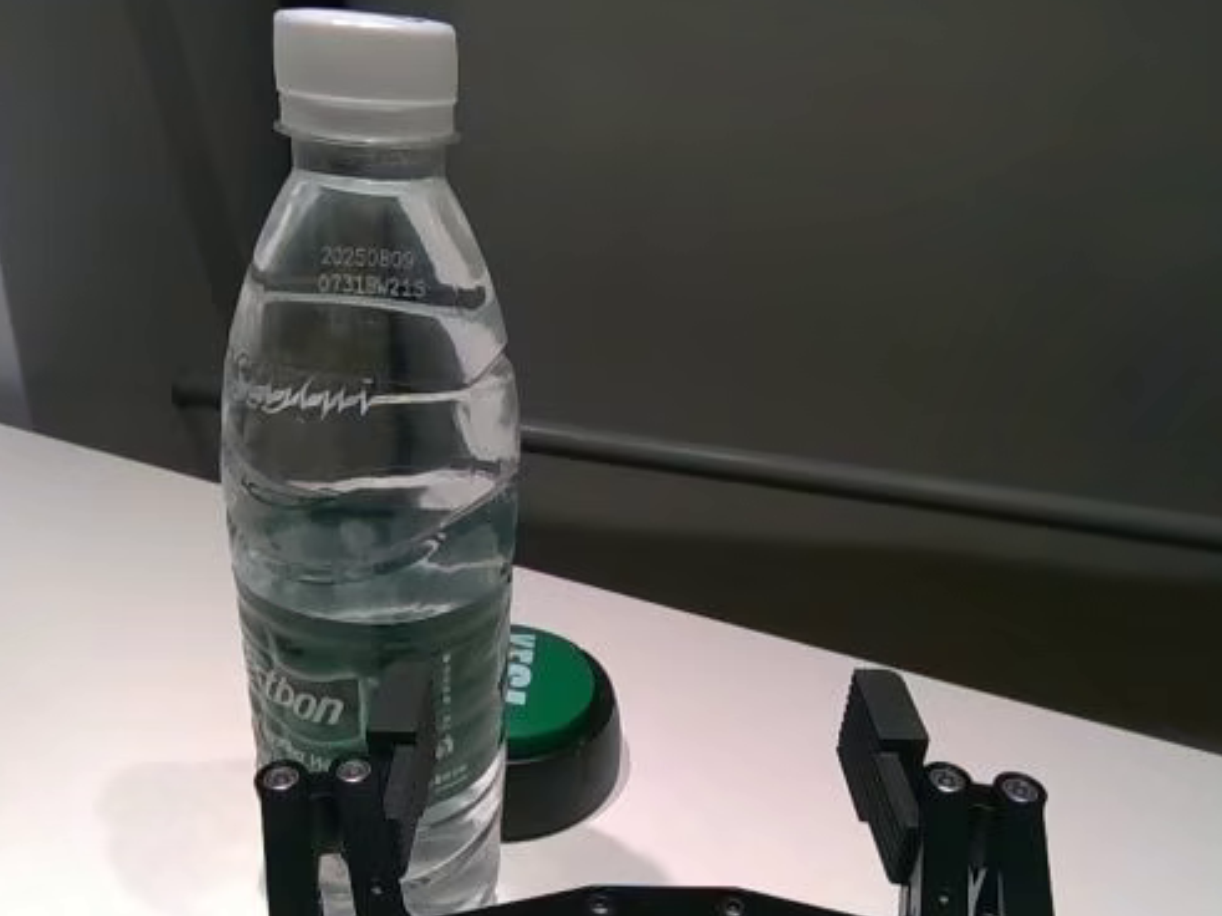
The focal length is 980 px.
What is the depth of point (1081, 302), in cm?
73.6
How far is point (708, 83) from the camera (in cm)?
72.9
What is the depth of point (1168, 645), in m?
0.84
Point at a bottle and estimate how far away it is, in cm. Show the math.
Pixel: (367, 389)
Edge pixels: (222, 464), (516, 464)
Apparent size = 516 - 222 = 294 px
Actual size ≈ 5.4 cm
Distance = focal length × actual size / apparent size = 980 × 5.4 / 294 = 18.0 cm
